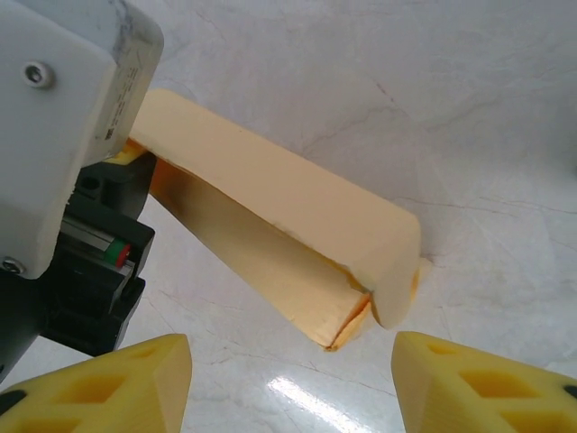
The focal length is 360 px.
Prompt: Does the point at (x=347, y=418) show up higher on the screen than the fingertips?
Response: No.

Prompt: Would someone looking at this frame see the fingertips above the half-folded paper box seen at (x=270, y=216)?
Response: No.

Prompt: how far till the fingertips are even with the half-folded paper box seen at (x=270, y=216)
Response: ~0.046 m.

